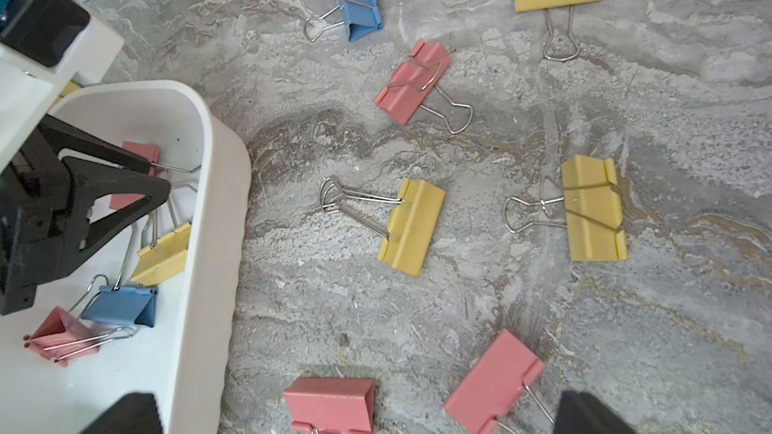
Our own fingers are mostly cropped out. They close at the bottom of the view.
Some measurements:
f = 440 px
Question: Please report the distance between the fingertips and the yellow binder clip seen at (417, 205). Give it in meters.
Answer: Estimated at 0.165 m.

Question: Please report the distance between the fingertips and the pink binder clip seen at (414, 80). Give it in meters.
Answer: Estimated at 0.205 m.

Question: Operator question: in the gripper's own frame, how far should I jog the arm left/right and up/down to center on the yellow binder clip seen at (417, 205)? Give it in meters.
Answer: It's 0.031 m to the right and 0.045 m down.

